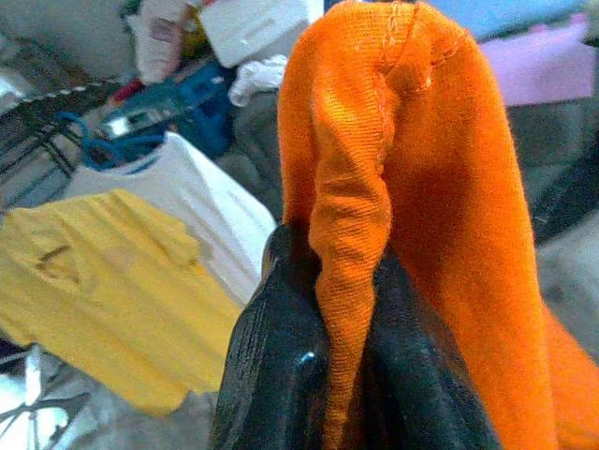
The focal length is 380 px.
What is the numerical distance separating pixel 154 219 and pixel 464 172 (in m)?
0.803

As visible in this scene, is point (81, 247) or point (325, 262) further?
point (81, 247)

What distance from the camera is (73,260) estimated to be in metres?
0.787

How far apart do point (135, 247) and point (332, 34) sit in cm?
84.3

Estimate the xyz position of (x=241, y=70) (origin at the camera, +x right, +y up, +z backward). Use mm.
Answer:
(-190, 484, -1194)

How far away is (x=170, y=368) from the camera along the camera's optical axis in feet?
3.094

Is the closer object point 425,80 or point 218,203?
point 425,80

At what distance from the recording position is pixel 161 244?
0.828 metres

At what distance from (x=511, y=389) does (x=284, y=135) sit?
2.93 inches

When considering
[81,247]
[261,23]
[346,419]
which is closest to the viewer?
[346,419]

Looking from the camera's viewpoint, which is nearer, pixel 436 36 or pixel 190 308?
pixel 436 36

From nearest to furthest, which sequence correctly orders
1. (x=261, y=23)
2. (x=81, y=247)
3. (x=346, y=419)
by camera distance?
(x=346, y=419) → (x=81, y=247) → (x=261, y=23)

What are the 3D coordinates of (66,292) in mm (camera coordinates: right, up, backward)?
(-494, -144, -793)

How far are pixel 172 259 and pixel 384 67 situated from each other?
2.776 feet

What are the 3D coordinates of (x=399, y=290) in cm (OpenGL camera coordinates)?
(1.6, -1.1, -6.3)

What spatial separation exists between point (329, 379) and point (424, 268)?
4.1cm

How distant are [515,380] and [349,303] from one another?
0.158 feet

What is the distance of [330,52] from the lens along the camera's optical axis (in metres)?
0.066

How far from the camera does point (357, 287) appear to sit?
0.061m

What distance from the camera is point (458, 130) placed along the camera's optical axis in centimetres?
7.4

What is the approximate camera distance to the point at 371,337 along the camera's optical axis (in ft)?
0.195

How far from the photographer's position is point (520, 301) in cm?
7.9

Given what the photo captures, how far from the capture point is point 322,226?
6.5 centimetres
